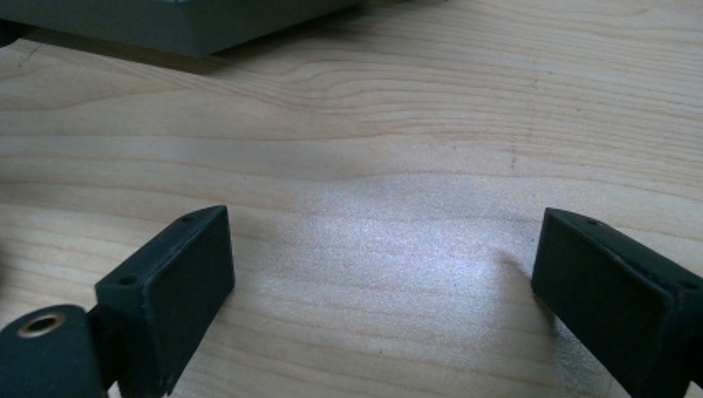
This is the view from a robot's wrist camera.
Prompt: Find how much deeper pixel (x=576, y=70) is than pixel (x=516, y=271) in this image.
Response: Roughly 0.051 m.

Prompt: Compared with pixel (x=206, y=368), is pixel (x=161, y=121) closer to the camera? Write 1 for yes and 0 for no.
Response: 0

Prompt: Depth reading at pixel (x=675, y=138)?
Response: Roughly 0.164 m.

